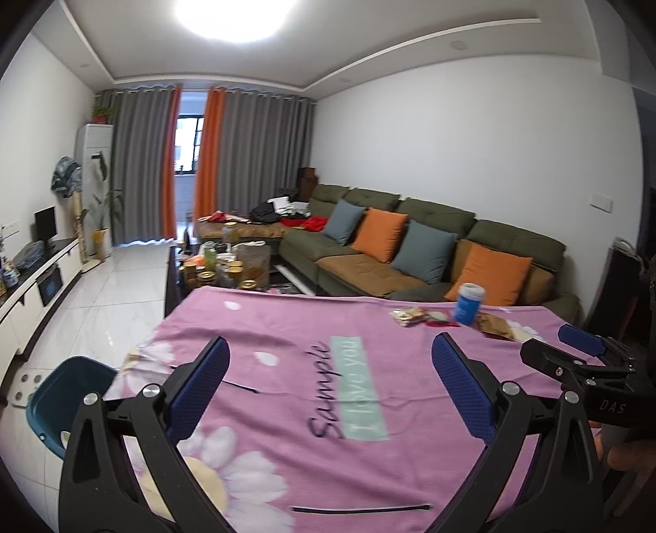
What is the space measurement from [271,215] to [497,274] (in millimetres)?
2249

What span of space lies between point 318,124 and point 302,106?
383 mm

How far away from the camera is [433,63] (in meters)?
1.653

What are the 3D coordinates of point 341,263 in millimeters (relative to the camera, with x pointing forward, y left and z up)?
(1702, -95, 15)

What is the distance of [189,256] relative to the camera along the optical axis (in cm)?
129.3

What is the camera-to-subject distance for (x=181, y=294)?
1.055 metres

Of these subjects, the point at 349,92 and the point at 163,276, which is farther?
the point at 349,92

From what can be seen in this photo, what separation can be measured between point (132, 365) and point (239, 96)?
359.4cm

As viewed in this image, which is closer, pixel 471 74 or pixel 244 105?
pixel 471 74

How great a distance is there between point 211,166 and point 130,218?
4.278 feet

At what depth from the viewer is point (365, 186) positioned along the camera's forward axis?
2592mm

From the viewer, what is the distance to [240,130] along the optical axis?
2.914m

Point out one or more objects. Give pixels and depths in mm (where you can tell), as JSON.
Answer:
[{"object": "teal bin", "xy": [62, 406]}, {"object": "TV cabinet", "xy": [36, 278]}, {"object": "cluttered coffee table", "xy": [219, 269], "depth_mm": 1064}]

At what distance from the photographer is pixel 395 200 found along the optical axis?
2.057 m

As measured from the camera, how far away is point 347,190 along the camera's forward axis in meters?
2.581

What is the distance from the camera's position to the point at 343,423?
0.222 m

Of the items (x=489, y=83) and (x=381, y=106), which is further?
(x=381, y=106)

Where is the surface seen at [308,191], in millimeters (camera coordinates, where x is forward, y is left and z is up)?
(3320, 260, 1011)
